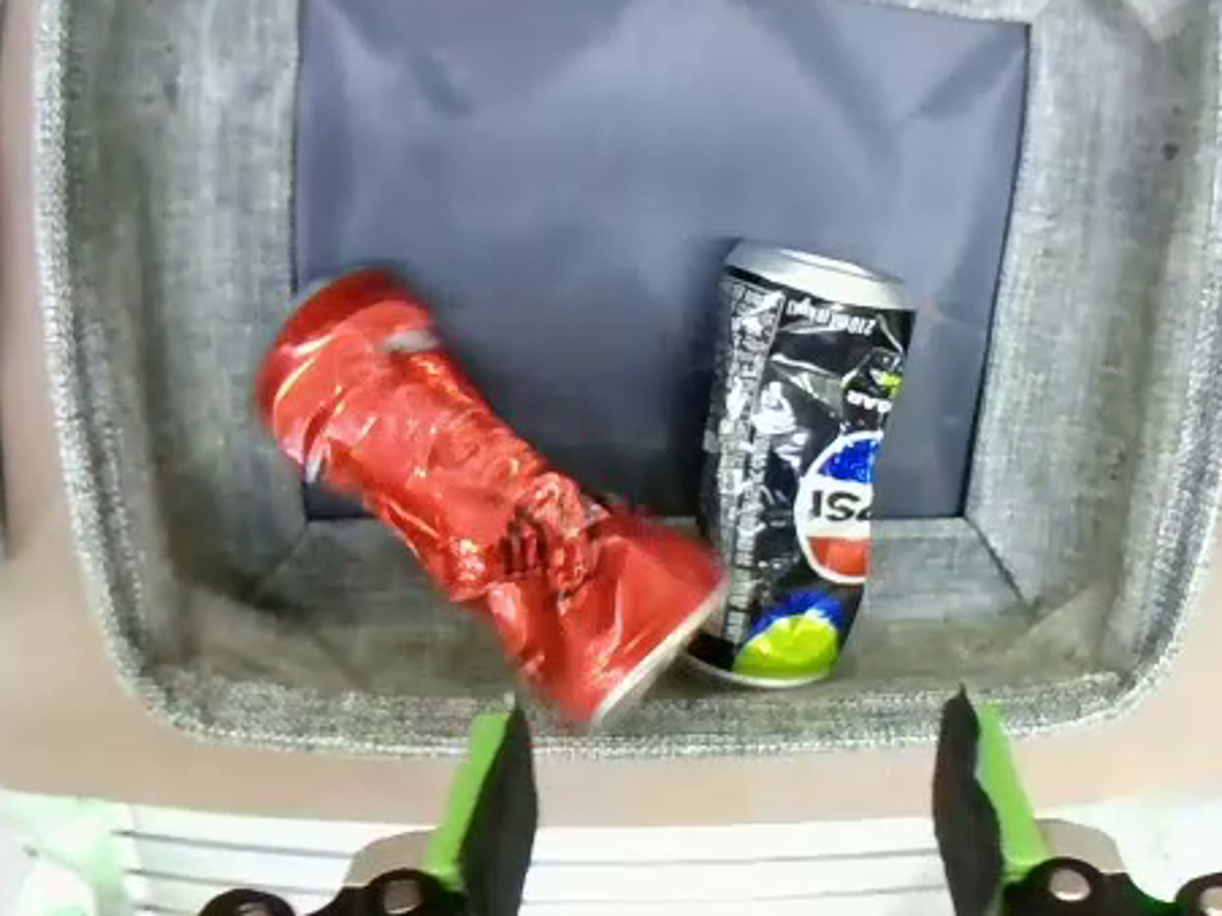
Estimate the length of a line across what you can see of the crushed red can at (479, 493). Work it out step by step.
Physical size ~ 12.9 cm
Edges: (285, 319), (666, 662)
Size in the image = sqrt((666 - 285)**2 + (662 - 319)**2) = 513 px
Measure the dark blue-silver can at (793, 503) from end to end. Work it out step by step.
Physical size ~ 11.3 cm
Edges: (770, 683), (825, 256)
Size in the image = sqrt((825 - 770)**2 + (683 - 256)**2) = 431 px
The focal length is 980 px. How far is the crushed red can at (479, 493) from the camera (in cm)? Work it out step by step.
Distance = focal length * physical size / size in the image = 980 * 12.9 / 513 = 24.6 cm
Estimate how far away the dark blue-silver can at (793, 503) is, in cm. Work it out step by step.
Distance = focal length * physical size / size in the image = 980 * 11.3 / 431 = 25.7 cm
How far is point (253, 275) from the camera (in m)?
0.252
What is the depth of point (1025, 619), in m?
0.298
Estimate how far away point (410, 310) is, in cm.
23.8
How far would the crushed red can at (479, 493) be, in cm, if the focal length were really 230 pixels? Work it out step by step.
Distance = focal length * physical size / size in the image = 230 * 12.9 / 513 = 5.8 cm
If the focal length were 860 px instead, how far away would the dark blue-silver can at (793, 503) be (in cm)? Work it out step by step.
Distance = focal length * physical size / size in the image = 860 * 11.3 / 431 = 22.5 cm
